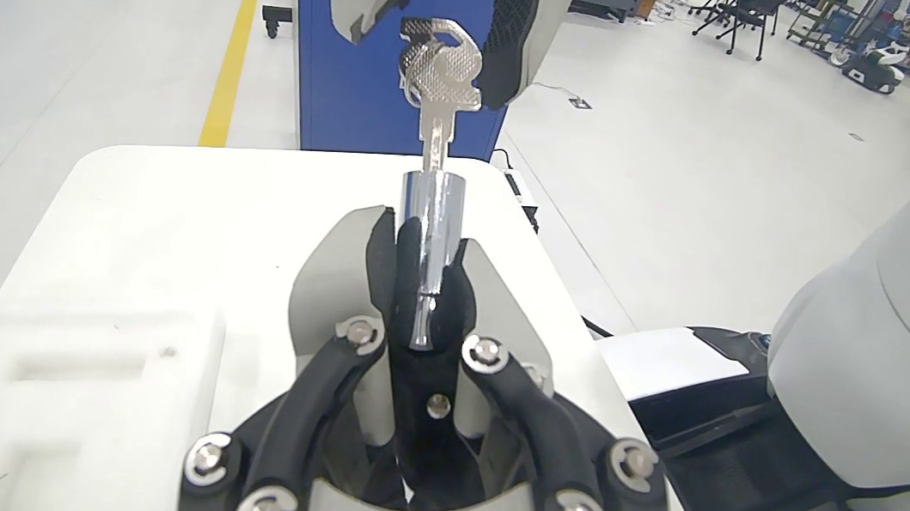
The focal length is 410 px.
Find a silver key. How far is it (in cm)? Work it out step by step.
Pixel: (437, 71)
Edges: (407, 93), (480, 95)
Size in pixels = sqrt((480 - 407)^2 + (95 - 93)^2) = 73 px
True size: about 2.2 cm
Distance = focal length * true size / size in pixels = 410 * 2.2 / 73 = 12.4 cm
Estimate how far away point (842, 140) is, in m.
3.192
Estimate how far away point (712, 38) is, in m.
4.787
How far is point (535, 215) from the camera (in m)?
1.756
